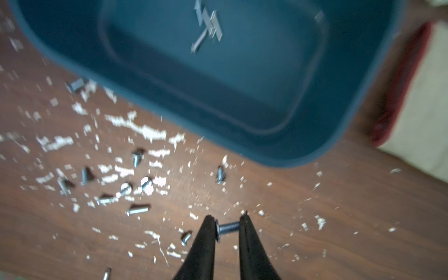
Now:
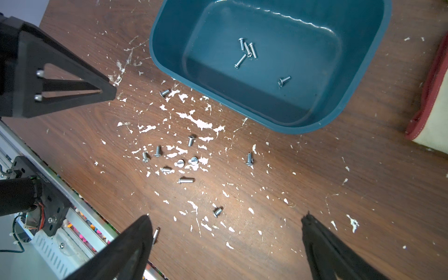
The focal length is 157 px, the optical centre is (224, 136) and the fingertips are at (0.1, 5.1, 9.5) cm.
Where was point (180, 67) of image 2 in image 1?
[97, 44]
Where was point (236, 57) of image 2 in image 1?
[193, 33]
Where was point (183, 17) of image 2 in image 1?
out of view
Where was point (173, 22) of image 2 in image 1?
out of view
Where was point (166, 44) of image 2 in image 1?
[55, 3]
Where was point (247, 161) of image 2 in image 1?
[217, 178]
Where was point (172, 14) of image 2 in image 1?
out of view
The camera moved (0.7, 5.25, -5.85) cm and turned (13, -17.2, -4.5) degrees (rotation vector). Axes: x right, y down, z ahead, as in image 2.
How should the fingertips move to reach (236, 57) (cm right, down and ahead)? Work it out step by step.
Match in image 1: (193, 33)
Lens distortion: small
Without the rotation = (193, 33) rotated by (-13, 17.2, 4.5) degrees = (247, 78)
Parallax in y = 78 − 57 = 21 px
Pixels from centre = 78 − 136 = -58 px
Depth = (focal length × move down − pixels from centre × move ahead) ÷ parallax = (157 × 5.25 − (-58) × (-5.85)) ÷ 21 = (824.25 − 339.3) ÷ 21 = 484.95 ÷ 21 = 23.1 cm
Right of the camera ≈ 1.8 cm
Down from the camera ≈ -10.8 cm
Offset = (right, down, depth) − fingertips = (1.8, -10.8, 23.1) − (0.1, 5.1, 9.5) = (1.7, -15.9, 13.6) cm
Between the fingers? no
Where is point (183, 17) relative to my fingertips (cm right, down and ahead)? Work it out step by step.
Match in image 1: out of view, so can't triangulate
Depth ≈ 23.7 cm
Right of the camera ≈ -6.3 cm
Down from the camera ≈ -16.7 cm
Offset = (right, down, depth) − fingertips = (-6.3, -16.7, 23.7) − (0.1, 5.1, 9.5) = (-6.4, -21.8, 14.2) cm
Between the fingers? no
